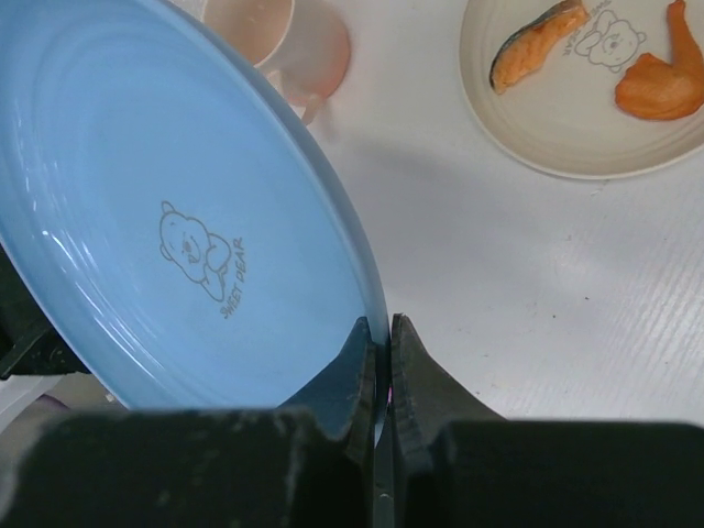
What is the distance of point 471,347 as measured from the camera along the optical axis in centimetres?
35.6

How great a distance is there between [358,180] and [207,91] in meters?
0.28

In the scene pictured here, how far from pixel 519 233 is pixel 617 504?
33.3 cm

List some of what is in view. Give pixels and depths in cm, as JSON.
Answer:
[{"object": "plate", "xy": [165, 219], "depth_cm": 18.5}]

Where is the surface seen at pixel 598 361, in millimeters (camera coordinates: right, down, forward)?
(170, 67, 312)

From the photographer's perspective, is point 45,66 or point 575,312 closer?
point 45,66

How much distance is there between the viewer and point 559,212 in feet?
1.08

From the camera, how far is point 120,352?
231mm

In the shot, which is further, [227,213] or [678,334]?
[678,334]

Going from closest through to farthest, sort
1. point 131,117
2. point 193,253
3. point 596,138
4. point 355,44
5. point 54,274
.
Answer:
point 131,117 → point 193,253 → point 54,274 → point 596,138 → point 355,44

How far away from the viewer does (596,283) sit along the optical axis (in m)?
0.31

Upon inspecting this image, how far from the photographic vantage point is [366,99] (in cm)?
40.6

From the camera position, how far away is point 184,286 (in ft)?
0.66

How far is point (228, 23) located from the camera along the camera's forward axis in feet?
1.25

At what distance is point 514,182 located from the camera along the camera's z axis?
0.34 meters

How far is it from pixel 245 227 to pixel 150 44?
59mm

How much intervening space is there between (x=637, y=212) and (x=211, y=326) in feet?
0.91

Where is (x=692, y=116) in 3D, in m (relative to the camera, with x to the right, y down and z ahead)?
(0.220, -0.096, 0.289)
